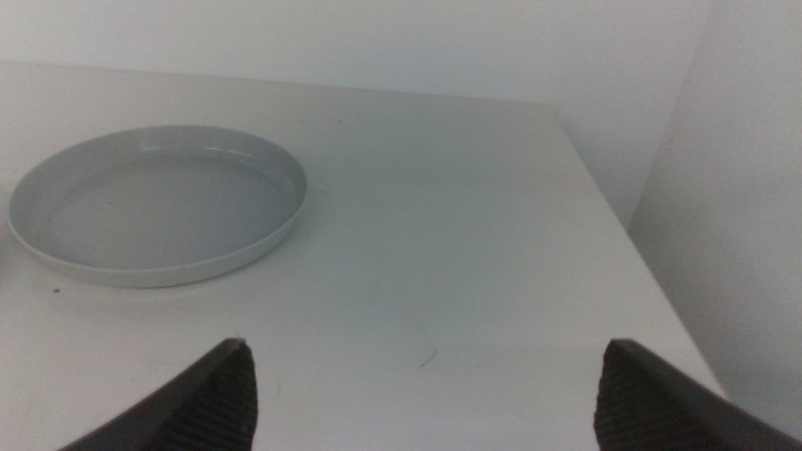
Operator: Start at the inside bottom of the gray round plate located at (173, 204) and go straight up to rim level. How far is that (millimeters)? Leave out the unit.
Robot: 16
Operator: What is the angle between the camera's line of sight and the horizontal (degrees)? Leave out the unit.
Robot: 35
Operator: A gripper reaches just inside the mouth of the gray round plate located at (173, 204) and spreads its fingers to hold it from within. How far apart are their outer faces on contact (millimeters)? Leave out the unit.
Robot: 184
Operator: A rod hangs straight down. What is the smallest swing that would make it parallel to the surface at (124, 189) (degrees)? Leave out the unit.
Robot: 89
